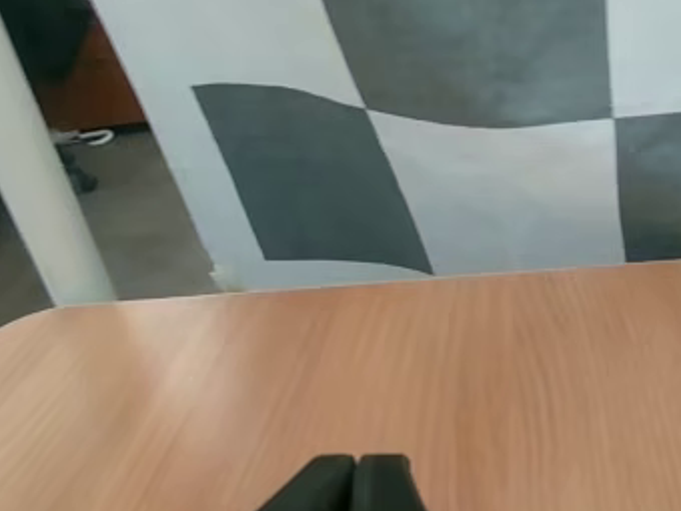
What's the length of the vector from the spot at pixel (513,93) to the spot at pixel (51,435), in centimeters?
30 centimeters

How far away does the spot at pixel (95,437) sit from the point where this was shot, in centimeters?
39 centimeters

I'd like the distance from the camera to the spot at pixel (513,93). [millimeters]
433 millimeters

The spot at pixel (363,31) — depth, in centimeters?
44 centimeters

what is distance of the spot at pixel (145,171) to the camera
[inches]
111 inches

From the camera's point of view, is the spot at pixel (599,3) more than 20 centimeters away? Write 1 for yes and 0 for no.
1

